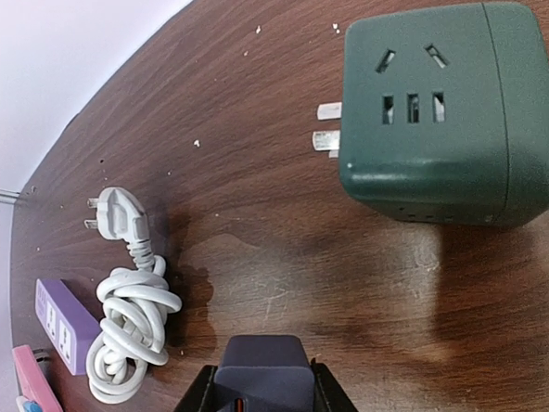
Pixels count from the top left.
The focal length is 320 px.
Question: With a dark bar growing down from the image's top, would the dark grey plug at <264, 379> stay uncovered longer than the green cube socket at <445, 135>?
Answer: yes

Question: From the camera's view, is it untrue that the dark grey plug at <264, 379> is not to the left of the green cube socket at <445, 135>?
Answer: yes

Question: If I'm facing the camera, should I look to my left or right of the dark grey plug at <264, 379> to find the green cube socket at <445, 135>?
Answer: left

